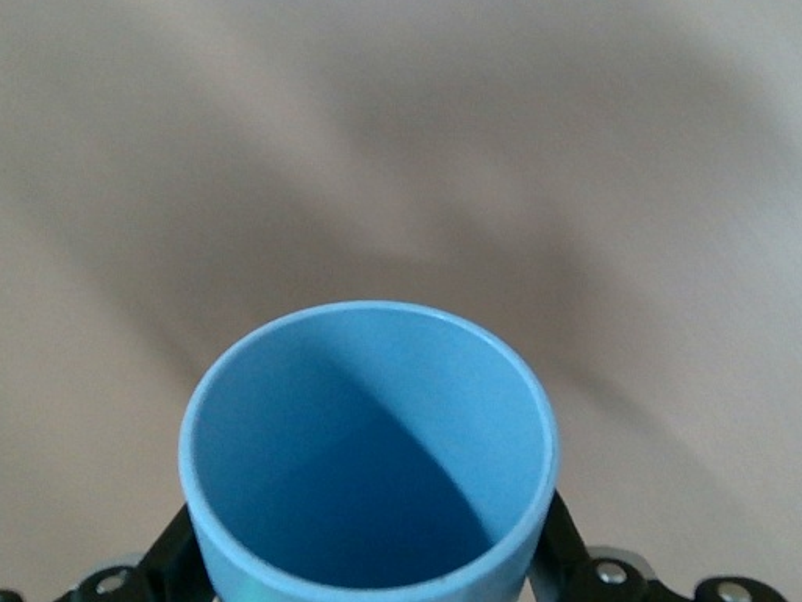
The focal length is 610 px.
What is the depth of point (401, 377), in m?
0.16
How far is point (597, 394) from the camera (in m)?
0.19
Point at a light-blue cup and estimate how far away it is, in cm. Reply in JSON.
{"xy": [369, 443], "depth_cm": 17.3}
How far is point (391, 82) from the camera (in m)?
0.20
